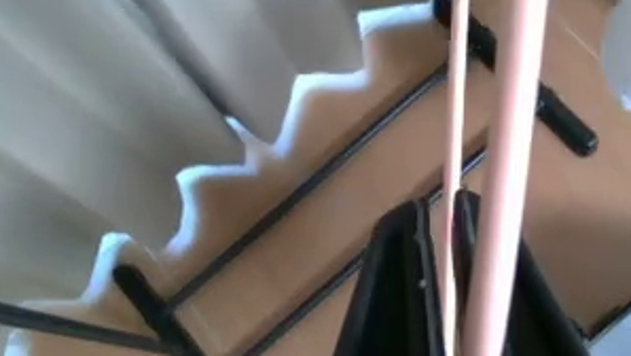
Estimate the camera's range to the surface at x=246, y=301. Report lengths in millimetres. Roughly is fine. Write numbers in words. one thousand one hundred ninety-eight millimetres
In this image, which is closer: the surface at x=83, y=130 or the surface at x=259, y=251? the surface at x=83, y=130
Need depth of the surface at x=557, y=159 from the camera. Report lengths in millimetres. Roughly is fine. Write numbers in words. one thousand one hundred forty-seven millimetres
Which sits further from the lens, the surface at x=280, y=157 or the surface at x=142, y=143? the surface at x=280, y=157
Give me the depth of the surface at x=350, y=20. Report lengths in millimetres. Roughly is fine. Write numbers in words. one thousand one hundred nineteen millimetres
How far do you reckon the surface at x=142, y=143 is from the surface at x=350, y=20 in millimetres? Roughly is fine. Write numbers in words. three hundred seventy-one millimetres
